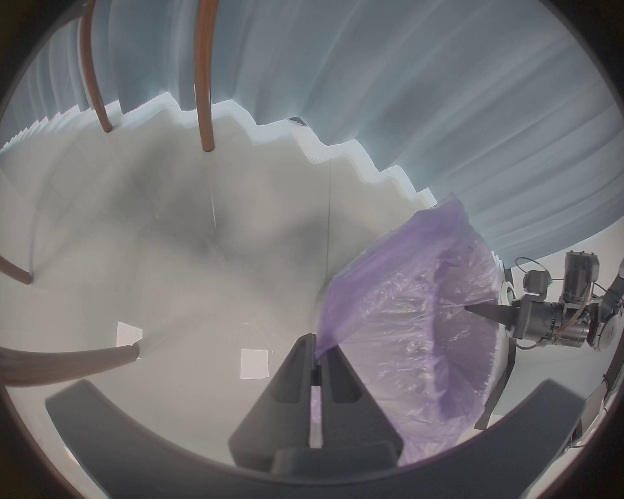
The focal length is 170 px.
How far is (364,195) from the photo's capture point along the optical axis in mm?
456

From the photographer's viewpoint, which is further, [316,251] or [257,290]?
[316,251]

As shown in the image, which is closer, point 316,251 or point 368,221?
point 316,251

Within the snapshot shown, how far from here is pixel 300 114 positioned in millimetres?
392

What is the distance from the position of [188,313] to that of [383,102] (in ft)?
2.07

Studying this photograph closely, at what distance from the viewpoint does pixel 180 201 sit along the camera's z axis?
0.846 ft

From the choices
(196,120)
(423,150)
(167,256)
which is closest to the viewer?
(167,256)

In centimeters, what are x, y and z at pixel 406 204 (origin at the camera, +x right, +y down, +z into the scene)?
(33.6, -16.2, 54.1)

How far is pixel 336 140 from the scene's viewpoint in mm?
402

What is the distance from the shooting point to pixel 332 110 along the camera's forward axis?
0.33 metres

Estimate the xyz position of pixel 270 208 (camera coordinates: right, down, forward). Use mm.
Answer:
(-83, -84, 329)

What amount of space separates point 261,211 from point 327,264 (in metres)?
0.17

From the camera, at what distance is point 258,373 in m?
0.23

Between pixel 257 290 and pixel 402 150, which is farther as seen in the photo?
pixel 402 150

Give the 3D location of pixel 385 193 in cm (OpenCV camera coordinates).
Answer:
(23.9, -18.3, 50.5)

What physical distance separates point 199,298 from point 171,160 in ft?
0.97

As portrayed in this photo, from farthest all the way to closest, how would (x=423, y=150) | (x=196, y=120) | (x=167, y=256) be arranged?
(x=423, y=150) > (x=196, y=120) > (x=167, y=256)

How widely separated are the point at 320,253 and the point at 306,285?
7.3 centimetres

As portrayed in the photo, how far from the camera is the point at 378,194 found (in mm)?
486

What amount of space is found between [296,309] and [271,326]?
54mm

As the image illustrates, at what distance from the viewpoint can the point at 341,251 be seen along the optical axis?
366mm

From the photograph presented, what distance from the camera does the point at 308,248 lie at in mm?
336

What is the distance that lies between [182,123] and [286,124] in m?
0.29
